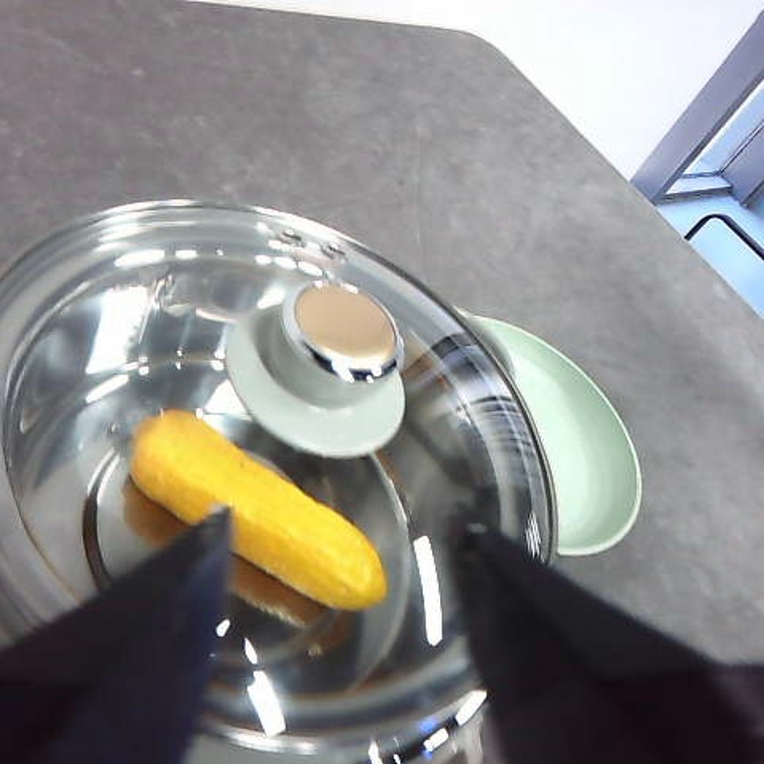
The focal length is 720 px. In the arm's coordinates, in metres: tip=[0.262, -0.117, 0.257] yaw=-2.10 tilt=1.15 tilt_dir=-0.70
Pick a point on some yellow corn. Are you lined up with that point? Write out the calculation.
Yellow corn: pixel (255, 508)
Spot straight below the gripper: (204, 735)
Error right in the picture ≈ 0.017 m
Error up in the picture ≈ 0.104 m
Picture right, in the arm's axes = (cos(yaw), sin(yaw)) = (cos(-2.10), sin(-2.10)) = (-0.505, -0.863)
Picture up, in the arm's axes = (-sin(yaw), cos(yaw)) = (0.863, -0.505)
Move = error right * picture right + error up * picture up = 0.017 * (-0.505, -0.863) + 0.104 * (0.863, -0.505) = (0.081, -0.067) m
New position = tip + move = (0.262, -0.117) + (0.081, -0.067) = (0.343, -0.184) m
Length of the move = sqrt(0.081^2 + (-0.067)^2) = 0.105 m
Lined up (within 0.02 m)? 0.105 >= 0.02, so no
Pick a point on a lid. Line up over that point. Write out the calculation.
Lid: pixel (283, 402)
Spot straight below the gripper: (204, 735)
Error right in the picture ≈ 0.007 m
Error up in the picture ≈ 0.098 m
Picture right, in the arm's axes = (cos(yaw), sin(yaw)) = (cos(-2.10), sin(-2.10)) = (-0.505, -0.863)
Picture up, in the arm's axes = (-sin(yaw), cos(yaw)) = (0.863, -0.505)
Move = error right * picture right + error up * picture up = 0.007 * (-0.505, -0.863) + 0.098 * (0.863, -0.505) = (0.081, -0.056) m
New position = tip + move = (0.262, -0.117) + (0.081, -0.056) = (0.343, -0.173) m
Length of the move = sqrt(0.081^2 + (-0.056)^2) = 0.098 m
Lined up already (within 0.02 m)? 0.098 >= 0.02, so no
